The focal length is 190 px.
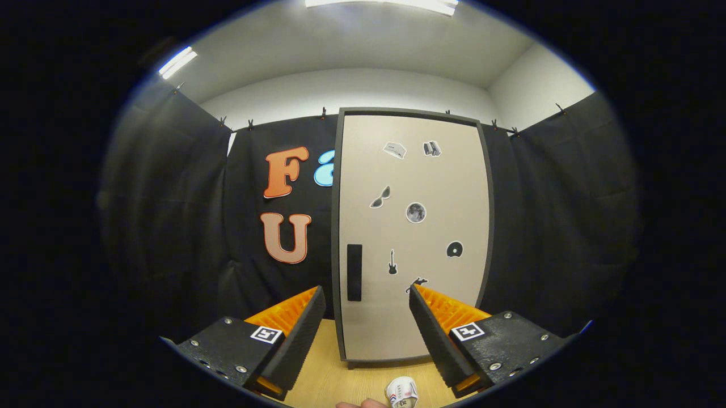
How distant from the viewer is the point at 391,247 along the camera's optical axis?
0.382 m

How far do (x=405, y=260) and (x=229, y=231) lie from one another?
1054 mm

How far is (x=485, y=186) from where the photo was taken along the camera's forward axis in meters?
0.385

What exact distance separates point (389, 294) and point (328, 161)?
0.789 metres

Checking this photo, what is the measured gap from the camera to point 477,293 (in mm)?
374

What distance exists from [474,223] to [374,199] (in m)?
0.240

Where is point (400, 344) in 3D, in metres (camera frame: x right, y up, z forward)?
(0.089, -0.431, 0.388)

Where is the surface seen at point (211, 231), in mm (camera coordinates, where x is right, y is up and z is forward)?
(-981, -144, 849)

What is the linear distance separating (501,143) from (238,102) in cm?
233.5

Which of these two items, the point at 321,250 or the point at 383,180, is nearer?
the point at 383,180

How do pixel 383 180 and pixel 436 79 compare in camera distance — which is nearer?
pixel 383 180

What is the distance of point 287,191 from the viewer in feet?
2.971

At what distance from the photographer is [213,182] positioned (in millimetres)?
887

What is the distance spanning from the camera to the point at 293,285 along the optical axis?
0.857 metres

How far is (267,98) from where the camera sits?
3.967 feet

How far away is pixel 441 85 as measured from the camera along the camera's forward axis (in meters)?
1.307

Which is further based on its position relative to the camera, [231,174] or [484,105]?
[484,105]

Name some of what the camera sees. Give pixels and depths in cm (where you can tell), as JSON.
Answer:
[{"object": "shoe cabinet", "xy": [414, 187], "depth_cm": 38.7}, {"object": "black vertical handle", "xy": [354, 272], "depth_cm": 38.0}, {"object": "white shoe", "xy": [401, 392]}]
